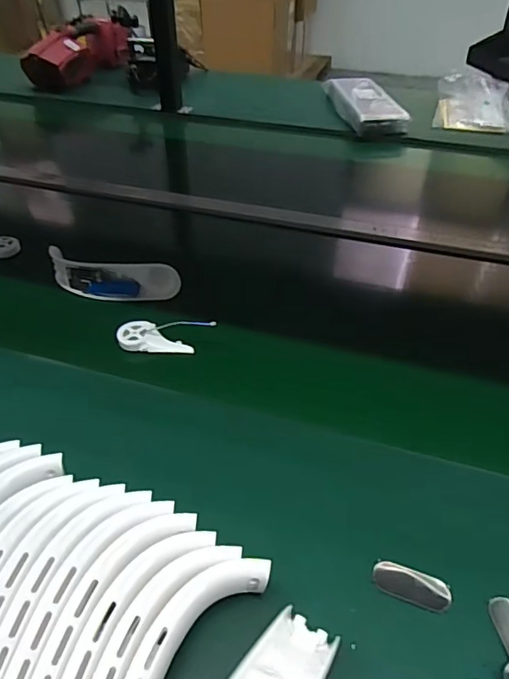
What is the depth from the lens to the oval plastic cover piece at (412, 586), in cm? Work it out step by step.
Opposite edges: (372, 571), (451, 601)
True size across the view ~ 6.7 cm
Size in pixels = sqrt((451 - 372)**2 + (601 - 571)**2) = 85 px
Focal length ~ 500 px
Depth = focal length * true size / size in pixels = 500 * 6.7 / 85 = 39.4 cm
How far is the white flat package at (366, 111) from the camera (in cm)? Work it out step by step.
Opposite edges: (334, 78), (395, 135)
True size across the view ~ 20.1 cm
Size in pixels = sqrt((395 - 334)**2 + (135 - 78)**2) = 83 px
Depth = focal length * true size / size in pixels = 500 * 20.1 / 83 = 121.1 cm
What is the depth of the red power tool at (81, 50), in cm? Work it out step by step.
Opposite edges: (27, 76), (128, 28)
True size across the view ~ 32.2 cm
Size in pixels = sqrt((128 - 27)**2 + (76 - 28)**2) = 112 px
Depth = focal length * true size / size in pixels = 500 * 32.2 / 112 = 143.8 cm
